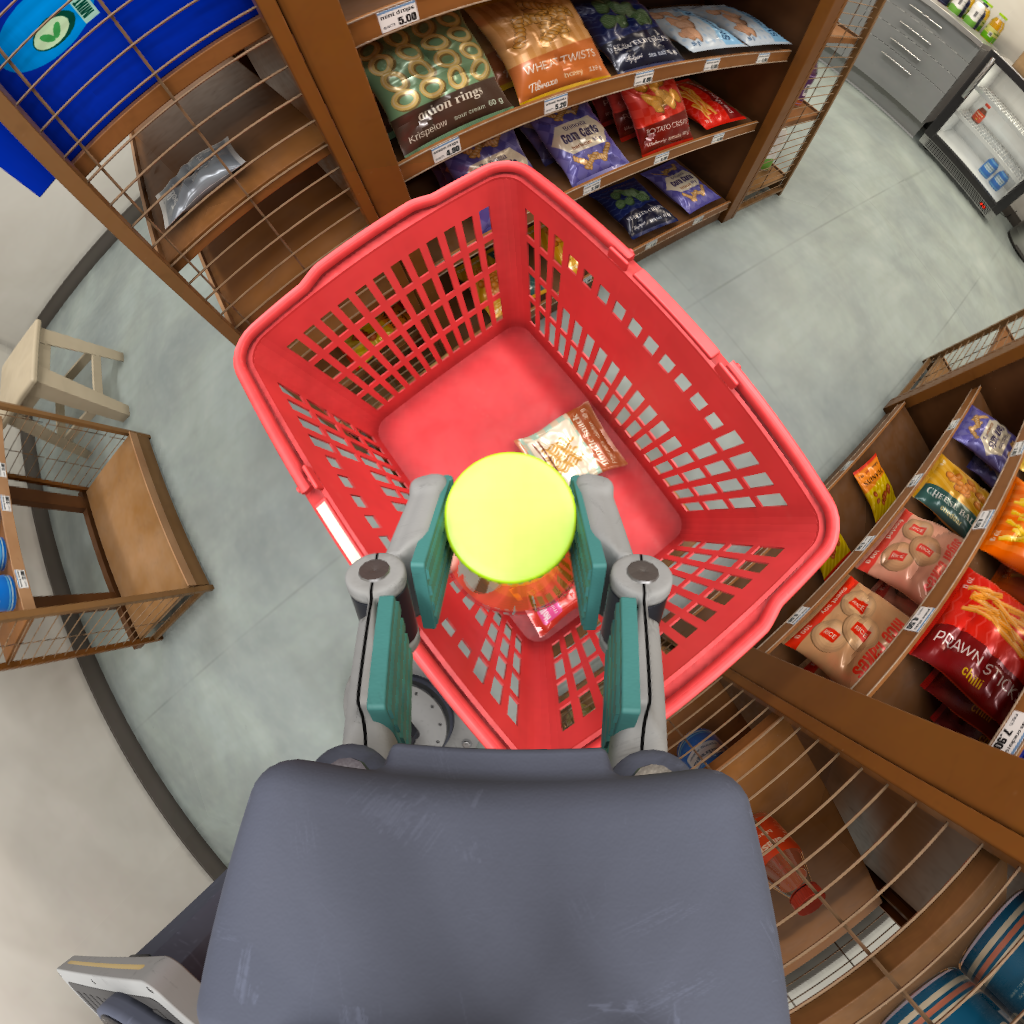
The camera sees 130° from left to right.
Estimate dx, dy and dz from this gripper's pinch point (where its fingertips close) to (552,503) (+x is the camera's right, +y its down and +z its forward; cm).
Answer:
(1.2, -0.8, -1.1)

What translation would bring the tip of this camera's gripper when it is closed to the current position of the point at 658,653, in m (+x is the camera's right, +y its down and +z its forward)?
(0.032, 0.025, -0.045)

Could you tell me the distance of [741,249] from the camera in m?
1.120

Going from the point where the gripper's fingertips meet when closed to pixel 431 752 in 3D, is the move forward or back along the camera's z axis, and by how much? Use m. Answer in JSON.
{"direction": "back", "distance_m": 0.079}

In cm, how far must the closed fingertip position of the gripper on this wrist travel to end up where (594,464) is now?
44.3

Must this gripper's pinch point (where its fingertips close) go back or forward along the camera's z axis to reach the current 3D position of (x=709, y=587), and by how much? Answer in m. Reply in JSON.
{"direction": "forward", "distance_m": 0.254}

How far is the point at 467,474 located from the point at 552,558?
3.4 cm

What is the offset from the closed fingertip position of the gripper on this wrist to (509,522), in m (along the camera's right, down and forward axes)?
(0.000, -0.003, -0.011)

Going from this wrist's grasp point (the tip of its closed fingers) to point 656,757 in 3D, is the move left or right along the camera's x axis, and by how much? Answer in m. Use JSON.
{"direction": "right", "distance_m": 0.024}

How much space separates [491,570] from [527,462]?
0.105 feet

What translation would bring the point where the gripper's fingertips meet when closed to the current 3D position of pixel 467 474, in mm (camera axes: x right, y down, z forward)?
(-12, -17, -9)

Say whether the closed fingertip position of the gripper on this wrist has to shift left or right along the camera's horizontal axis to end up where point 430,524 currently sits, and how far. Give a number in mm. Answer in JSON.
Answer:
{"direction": "left", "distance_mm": 22}

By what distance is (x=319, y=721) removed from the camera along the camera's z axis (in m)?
1.063

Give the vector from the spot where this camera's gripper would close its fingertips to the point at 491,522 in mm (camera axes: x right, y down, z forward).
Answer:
(-5, -3, -11)

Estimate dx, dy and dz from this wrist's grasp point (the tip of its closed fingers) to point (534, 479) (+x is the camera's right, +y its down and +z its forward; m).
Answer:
(0.007, -0.015, -0.009)

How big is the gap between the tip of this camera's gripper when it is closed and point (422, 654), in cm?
21.5

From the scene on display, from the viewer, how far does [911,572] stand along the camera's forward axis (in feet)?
1.786

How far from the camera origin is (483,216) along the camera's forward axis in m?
0.681

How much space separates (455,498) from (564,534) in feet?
0.106

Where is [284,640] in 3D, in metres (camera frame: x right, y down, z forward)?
(-0.621, 0.351, 1.087)
